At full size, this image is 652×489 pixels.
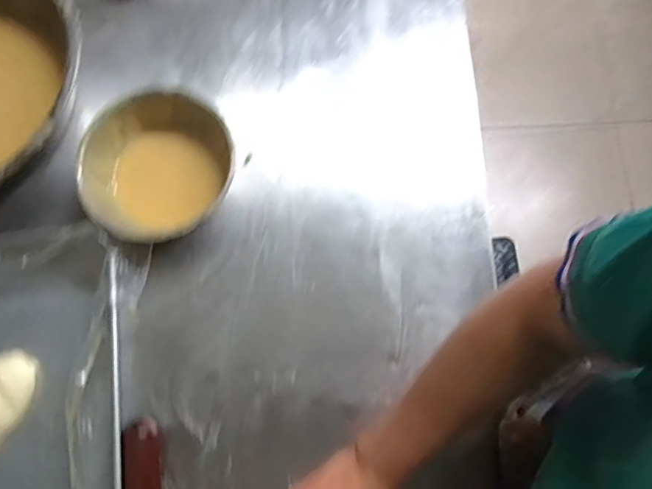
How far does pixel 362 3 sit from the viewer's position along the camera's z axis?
0.65m

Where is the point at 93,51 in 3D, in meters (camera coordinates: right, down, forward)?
(-0.313, -0.260, 0.647)

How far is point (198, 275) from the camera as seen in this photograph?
1.790 ft

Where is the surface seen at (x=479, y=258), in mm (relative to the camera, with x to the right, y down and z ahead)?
(165, 16, 556)

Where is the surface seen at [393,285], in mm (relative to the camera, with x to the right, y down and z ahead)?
(72, 44, 549)

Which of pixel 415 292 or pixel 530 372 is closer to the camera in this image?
pixel 530 372

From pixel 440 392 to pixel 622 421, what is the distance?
0.15m

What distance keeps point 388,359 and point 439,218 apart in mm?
168

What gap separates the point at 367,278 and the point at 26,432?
39.9 centimetres

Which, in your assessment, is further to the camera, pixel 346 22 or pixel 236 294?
pixel 346 22

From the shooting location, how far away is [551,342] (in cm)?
36.5

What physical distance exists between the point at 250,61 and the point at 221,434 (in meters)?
0.45

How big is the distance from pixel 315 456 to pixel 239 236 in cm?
24.6

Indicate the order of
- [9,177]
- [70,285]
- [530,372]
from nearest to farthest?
[530,372]
[9,177]
[70,285]

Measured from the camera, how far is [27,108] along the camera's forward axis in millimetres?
598

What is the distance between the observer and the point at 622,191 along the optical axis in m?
1.54

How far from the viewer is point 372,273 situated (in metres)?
0.55

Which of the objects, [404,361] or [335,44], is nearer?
[404,361]

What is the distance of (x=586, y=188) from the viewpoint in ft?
5.10

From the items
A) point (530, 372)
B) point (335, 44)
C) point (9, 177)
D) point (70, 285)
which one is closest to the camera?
point (530, 372)

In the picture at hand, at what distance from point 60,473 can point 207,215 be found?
31.2 cm

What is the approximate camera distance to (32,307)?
21.38 inches

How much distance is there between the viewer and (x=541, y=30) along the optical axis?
5.158 ft
